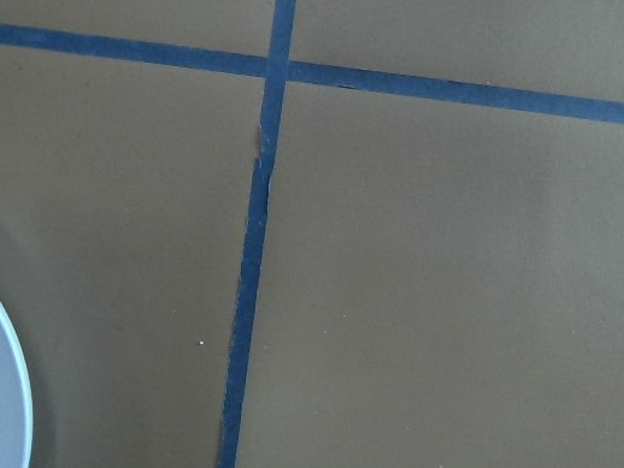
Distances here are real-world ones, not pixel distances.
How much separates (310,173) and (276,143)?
2.3cm

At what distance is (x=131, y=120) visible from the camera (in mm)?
279

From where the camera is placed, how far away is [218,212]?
0.280m

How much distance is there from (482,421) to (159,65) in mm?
243

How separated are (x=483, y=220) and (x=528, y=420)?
0.346 ft

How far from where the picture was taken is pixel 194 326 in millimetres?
283

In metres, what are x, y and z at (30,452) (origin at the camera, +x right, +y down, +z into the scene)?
(-0.145, 0.113, 0.285)

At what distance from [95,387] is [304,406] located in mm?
107

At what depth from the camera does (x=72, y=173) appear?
0.917ft

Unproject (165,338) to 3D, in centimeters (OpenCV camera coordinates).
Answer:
(-7.4, 5.3, 28.3)

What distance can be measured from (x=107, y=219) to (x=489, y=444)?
0.741ft

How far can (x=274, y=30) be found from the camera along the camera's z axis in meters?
0.277

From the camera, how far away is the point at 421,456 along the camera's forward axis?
28.5 centimetres

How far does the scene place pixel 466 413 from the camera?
284mm

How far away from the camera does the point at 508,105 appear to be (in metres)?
0.278

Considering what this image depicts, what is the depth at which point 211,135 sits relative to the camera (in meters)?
0.279

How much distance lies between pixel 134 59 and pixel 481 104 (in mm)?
174

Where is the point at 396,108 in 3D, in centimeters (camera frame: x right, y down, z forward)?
(4.2, -6.2, 27.8)
